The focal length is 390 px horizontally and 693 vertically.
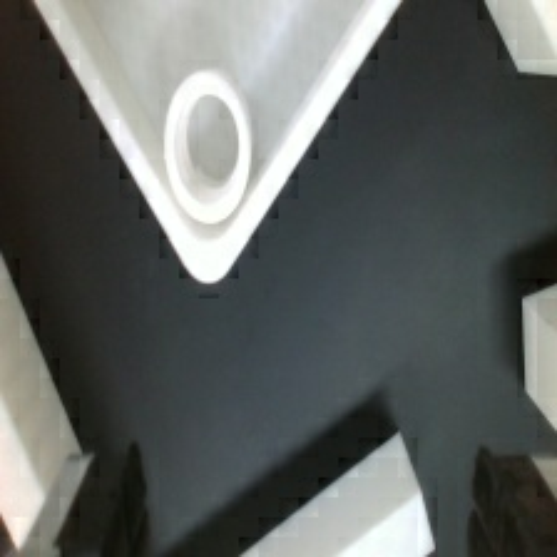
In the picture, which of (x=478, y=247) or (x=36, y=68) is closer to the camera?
(x=36, y=68)

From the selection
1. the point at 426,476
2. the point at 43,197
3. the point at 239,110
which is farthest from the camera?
the point at 426,476

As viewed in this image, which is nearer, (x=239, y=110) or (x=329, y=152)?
(x=239, y=110)

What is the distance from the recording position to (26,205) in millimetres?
179

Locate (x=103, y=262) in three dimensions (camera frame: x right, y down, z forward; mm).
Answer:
(-84, -3, 185)

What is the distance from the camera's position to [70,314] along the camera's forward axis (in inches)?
7.42

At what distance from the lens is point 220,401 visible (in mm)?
201

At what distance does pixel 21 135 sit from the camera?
174 millimetres

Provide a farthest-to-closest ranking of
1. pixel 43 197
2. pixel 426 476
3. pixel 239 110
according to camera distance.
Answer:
pixel 426 476
pixel 43 197
pixel 239 110

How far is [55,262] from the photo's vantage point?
184mm

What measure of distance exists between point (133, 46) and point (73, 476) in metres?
0.124

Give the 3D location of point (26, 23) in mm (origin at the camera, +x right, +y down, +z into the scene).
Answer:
(-109, -60, 167)

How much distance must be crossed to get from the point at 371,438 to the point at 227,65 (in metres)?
0.129

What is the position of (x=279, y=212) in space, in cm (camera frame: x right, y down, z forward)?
(-0.1, -1.6, 18.7)

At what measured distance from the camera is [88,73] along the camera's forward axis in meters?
0.145

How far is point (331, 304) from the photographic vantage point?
196mm

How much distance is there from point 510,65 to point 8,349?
23.6cm

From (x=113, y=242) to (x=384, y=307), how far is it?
132 millimetres

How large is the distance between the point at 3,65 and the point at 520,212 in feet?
0.789

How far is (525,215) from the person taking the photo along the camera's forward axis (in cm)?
19.4

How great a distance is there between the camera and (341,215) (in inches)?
7.42

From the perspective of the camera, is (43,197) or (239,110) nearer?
(239,110)

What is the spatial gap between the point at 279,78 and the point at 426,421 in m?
0.126
